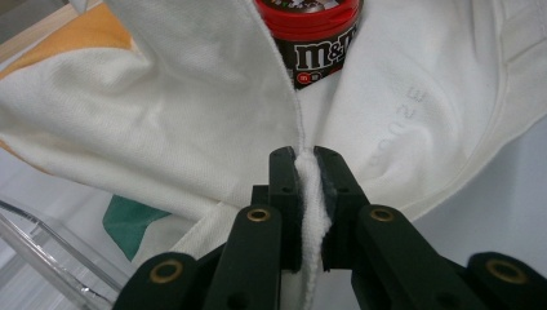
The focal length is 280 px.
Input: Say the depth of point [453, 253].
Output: ~14.0 cm
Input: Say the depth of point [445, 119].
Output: ~14.2 cm
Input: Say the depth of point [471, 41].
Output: ~19.1 cm
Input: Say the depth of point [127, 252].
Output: ~15.1 cm
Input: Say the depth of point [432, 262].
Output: ~5.4 cm
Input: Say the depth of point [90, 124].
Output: ~9.8 cm
